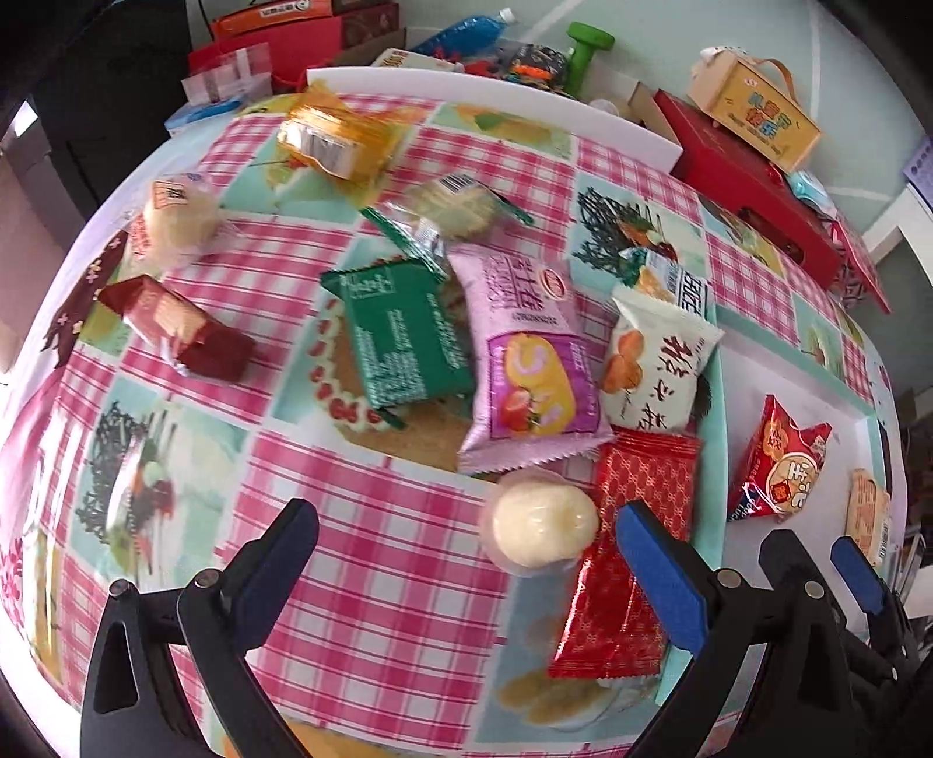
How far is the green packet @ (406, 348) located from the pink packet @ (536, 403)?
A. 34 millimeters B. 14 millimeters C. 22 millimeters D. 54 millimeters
D
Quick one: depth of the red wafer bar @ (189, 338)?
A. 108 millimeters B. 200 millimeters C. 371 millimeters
A
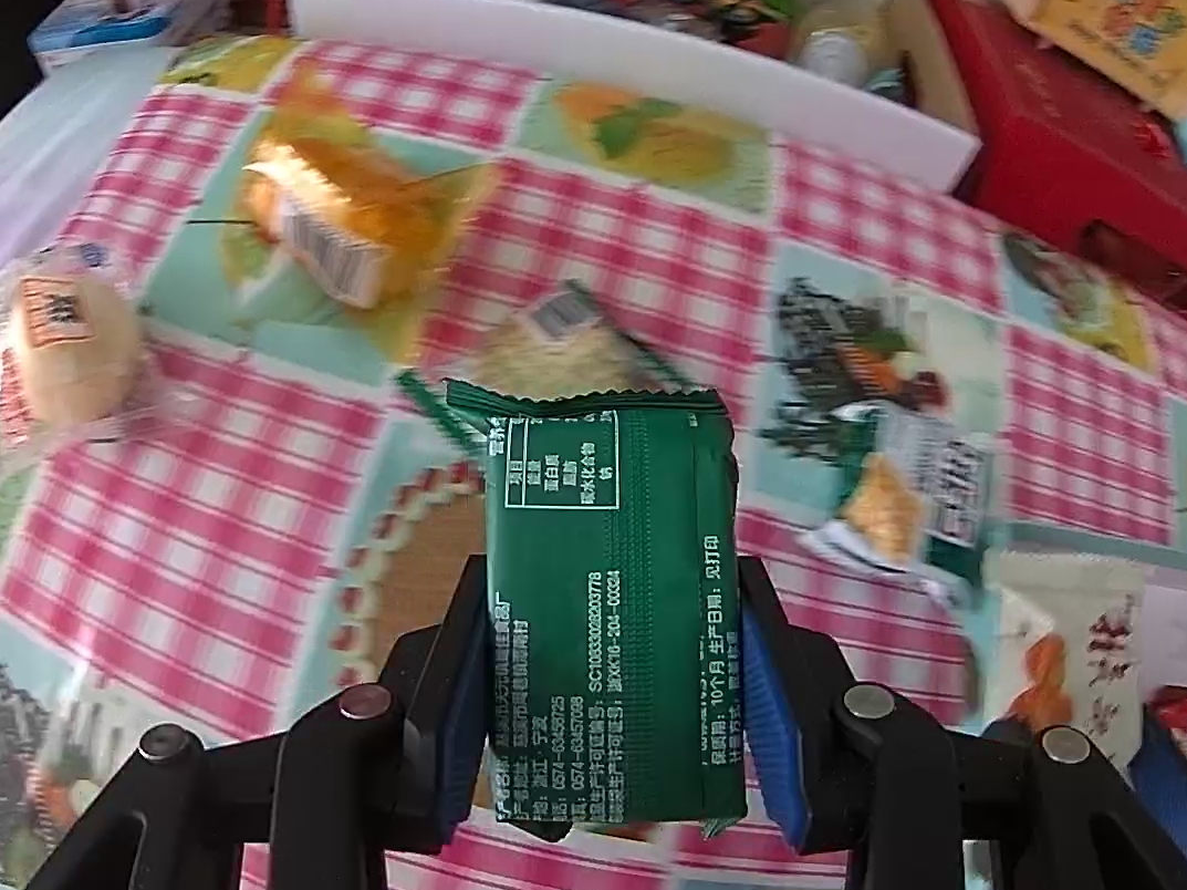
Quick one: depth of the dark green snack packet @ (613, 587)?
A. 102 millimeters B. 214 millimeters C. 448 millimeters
A
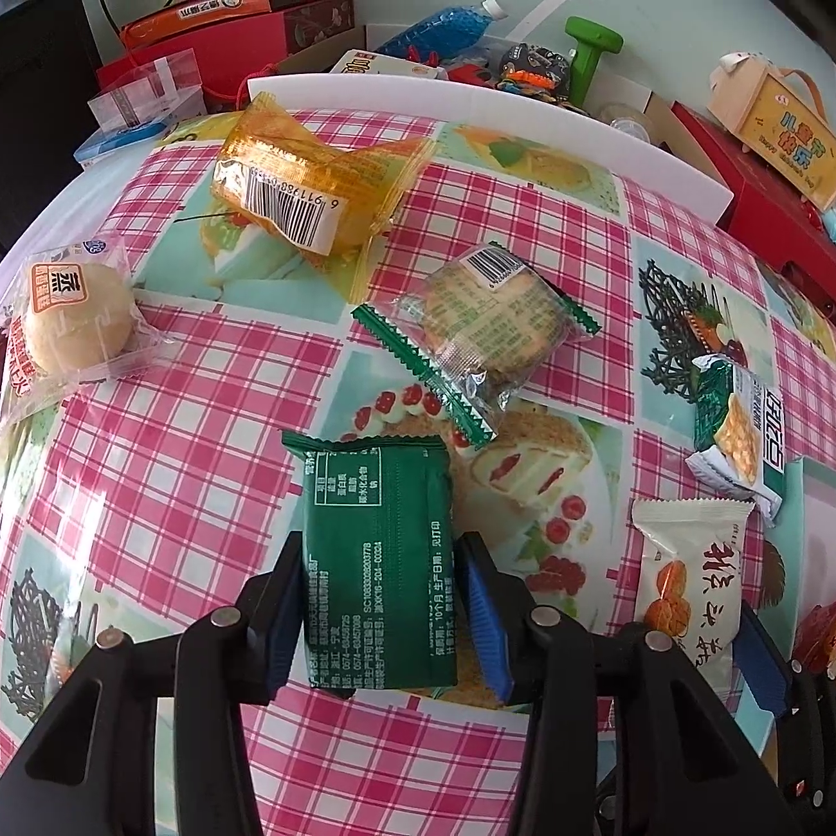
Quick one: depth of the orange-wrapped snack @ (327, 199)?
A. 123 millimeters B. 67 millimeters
A
